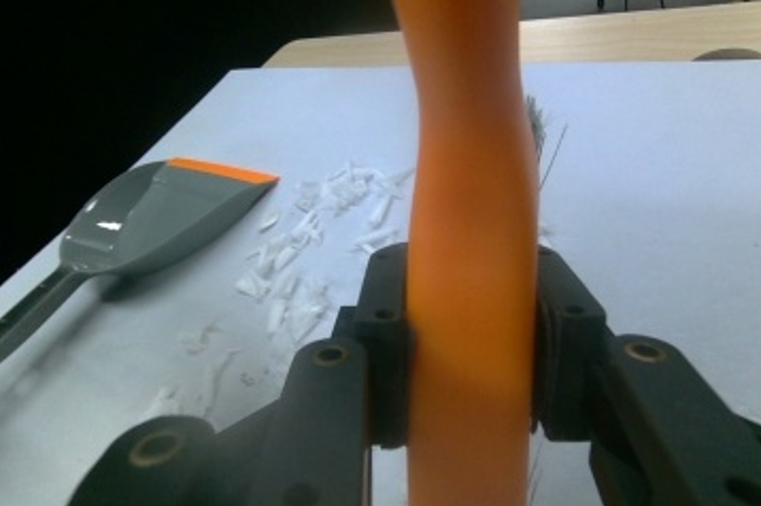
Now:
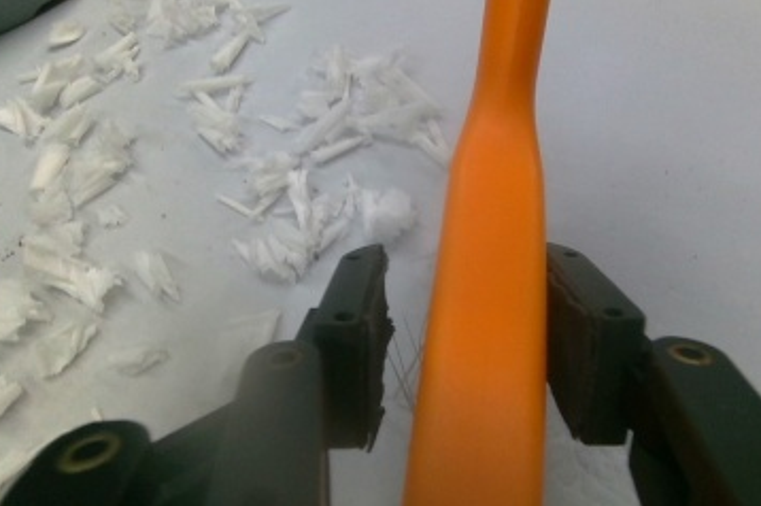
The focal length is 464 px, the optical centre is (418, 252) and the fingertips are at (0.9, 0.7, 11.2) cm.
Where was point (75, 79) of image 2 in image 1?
[281, 250]
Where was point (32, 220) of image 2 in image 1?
[271, 355]
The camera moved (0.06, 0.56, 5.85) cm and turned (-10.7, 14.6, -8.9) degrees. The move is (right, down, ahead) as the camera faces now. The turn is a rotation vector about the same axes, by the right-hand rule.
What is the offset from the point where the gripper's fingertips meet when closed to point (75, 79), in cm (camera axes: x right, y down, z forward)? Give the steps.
Match in image 1: (281, 250)
Lens distortion: small
Corrected for the turn = (281, 250) rotated by (10.7, -14.6, 8.9) degrees = (143, 122)
Parallax in x = 143 - 75 = 68 px
Pixels from centre = 143 - 418 = -275 px
Depth = (focal length · move right - pixels from centre · move ahead) / parallax = (464 · 0.06 - (-275) · 5.85) / 68 = (27.84 - (-1608.75)) / 68 = 1636.59 / 68 = 24.1 cm
Right of the camera ≈ -18.0 cm
Down from the camera ≈ -9.1 cm
Offset = (right, down, depth) - fingertips = (-18.0, -9.1, 24.1) - (0.9, 0.7, 11.2) = (-18.9, -9.8, 12.9) cm
Between the fingers? no
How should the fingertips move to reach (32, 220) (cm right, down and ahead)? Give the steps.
Match in image 1: (271, 355)
Lens distortion: small
Corrected for the turn = (271, 355) rotated by (10.7, -14.6, 8.9) degrees = (122, 238)
Parallax in x = 122 - 32 = 90 px
Pixels from centre = 122 - 418 = -296 px
Depth = (focal length · move right - pixels from centre · move ahead) / parallax = (464 · 0.06 - (-296) · 5.85) / 90 = (27.84 - (-1731.6)) / 90 = 1759.44 / 90 = 19.5 cm
Right of the camera ≈ -16.4 cm
Down from the camera ≈ -1.4 cm
Offset = (right, down, depth) - fingertips = (-16.4, -1.4, 19.5) - (0.9, 0.7, 11.2) = (-17.3, -2.1, 8.3) cm
Between the fingers? no
